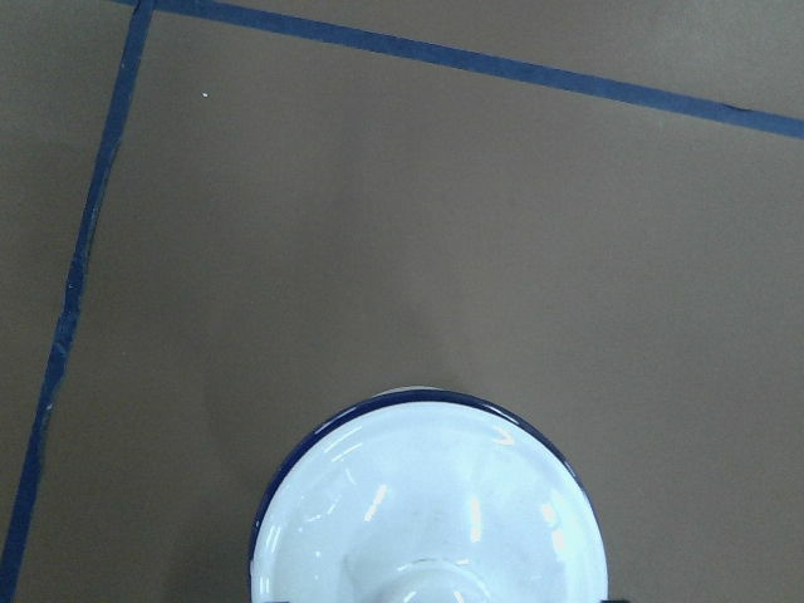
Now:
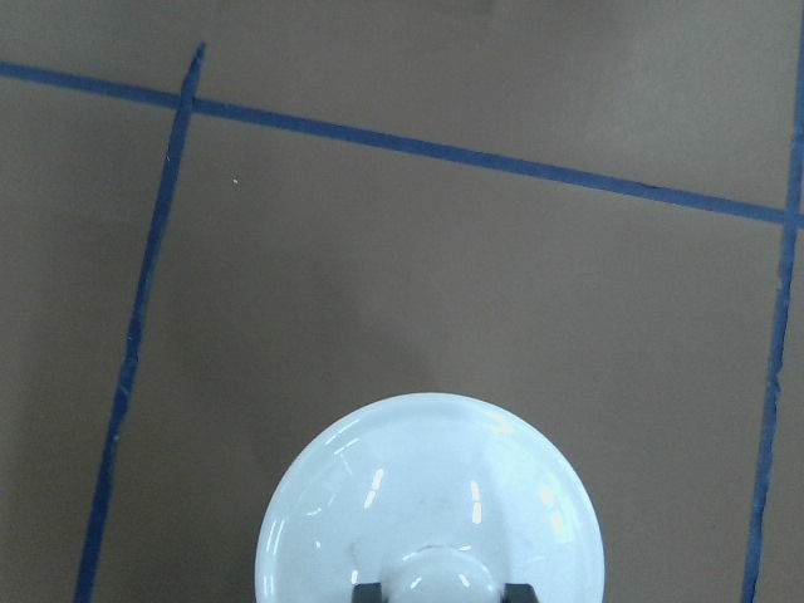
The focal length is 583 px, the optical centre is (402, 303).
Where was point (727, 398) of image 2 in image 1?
out of view
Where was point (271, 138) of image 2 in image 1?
[251, 41]
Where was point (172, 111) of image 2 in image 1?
[129, 7]
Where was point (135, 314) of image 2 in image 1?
[76, 257]
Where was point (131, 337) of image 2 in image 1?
[71, 285]
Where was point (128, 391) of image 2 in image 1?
[66, 350]
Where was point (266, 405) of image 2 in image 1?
[235, 375]
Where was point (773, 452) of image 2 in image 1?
out of view
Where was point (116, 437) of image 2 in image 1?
[49, 408]
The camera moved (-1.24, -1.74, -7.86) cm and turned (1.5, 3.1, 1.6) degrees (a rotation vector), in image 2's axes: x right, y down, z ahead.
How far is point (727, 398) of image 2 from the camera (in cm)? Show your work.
Match in image 1: out of view, so can't triangulate
Estimated depth ≈ 36.9 cm
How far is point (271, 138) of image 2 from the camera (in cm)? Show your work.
Match in image 1: (251, 41)
Lens distortion: small
Corrected for the turn = (251, 41) rotated by (-1.5, -3.1, -1.6) degrees = (212, 60)
Parallax in y = 60 − 138 = -78 px
Pixels from centre = 60 − 303 = -243 px
Depth = (focal length × move down − pixels from centre × move ahead) ÷ parallax = (583 × (-1.74) − (-243) × (-7.86)) ÷ (-78) = (-1014.42 − 1909.98) ÷ (-78) = -2924.4 ÷ (-78) = 37.5 cm
